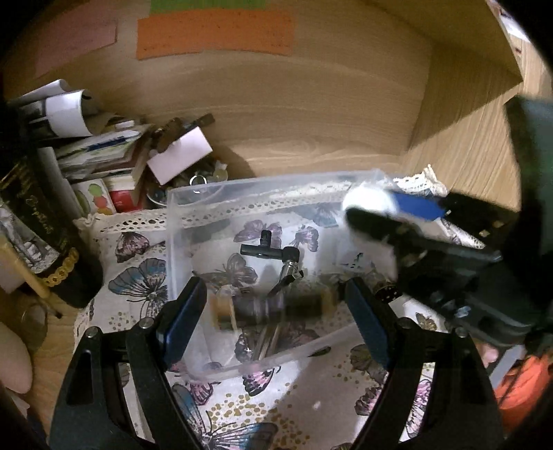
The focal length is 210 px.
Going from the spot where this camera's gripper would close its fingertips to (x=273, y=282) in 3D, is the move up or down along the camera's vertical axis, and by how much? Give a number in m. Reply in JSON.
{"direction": "down", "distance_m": 0.023}

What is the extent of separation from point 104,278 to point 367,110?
1.510 ft

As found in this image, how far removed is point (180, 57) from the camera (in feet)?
0.594

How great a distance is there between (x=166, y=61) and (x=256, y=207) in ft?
0.755

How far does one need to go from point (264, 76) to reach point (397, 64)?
0.831 feet

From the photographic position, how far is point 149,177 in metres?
0.213

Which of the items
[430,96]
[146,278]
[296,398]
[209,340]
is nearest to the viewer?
[296,398]

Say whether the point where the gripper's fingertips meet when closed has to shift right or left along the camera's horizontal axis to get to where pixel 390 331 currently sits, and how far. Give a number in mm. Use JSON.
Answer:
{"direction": "right", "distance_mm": 44}

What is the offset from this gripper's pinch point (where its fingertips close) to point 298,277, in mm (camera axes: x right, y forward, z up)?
(21, 73, -18)

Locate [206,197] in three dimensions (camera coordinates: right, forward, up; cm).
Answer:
(-6.9, 20.1, 2.6)

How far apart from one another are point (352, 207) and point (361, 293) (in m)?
0.070

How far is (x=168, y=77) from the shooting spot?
0.194 meters

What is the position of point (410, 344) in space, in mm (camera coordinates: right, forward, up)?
(48, 56, -43)

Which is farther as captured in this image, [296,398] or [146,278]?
[146,278]

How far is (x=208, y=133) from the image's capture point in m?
0.269

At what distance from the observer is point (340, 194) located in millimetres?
322

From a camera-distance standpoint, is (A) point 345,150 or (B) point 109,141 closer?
(B) point 109,141

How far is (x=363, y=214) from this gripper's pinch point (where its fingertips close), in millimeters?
72

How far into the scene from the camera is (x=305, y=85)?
0.857 ft

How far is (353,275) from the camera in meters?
0.218

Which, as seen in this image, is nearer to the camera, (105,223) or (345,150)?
(105,223)

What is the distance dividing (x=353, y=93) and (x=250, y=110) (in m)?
0.174

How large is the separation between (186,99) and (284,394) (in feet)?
1.093

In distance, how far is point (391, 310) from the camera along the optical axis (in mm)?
77

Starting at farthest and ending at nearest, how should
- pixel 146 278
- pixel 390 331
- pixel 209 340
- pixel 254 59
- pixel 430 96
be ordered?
pixel 430 96
pixel 254 59
pixel 146 278
pixel 209 340
pixel 390 331

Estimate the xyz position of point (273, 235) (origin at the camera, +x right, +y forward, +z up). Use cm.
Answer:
(-0.3, 24.8, -1.4)

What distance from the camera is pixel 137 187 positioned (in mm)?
193
